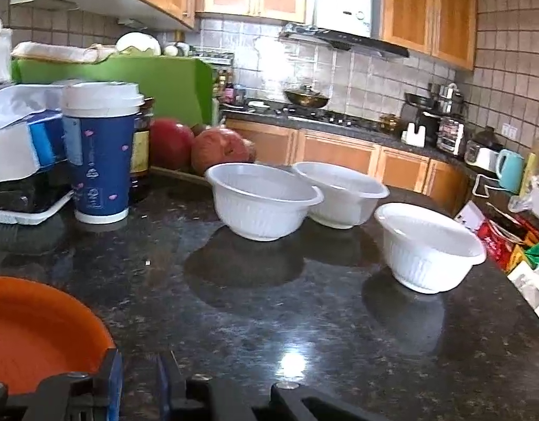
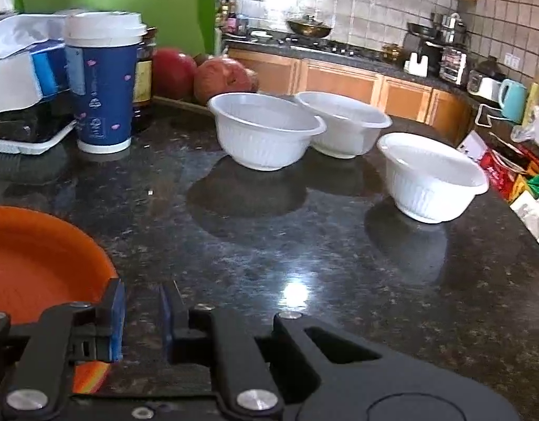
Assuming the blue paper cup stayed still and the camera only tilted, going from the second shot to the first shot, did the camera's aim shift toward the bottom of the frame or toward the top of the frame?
toward the top of the frame
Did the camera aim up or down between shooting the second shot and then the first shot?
up
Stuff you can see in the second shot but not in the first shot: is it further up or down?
down
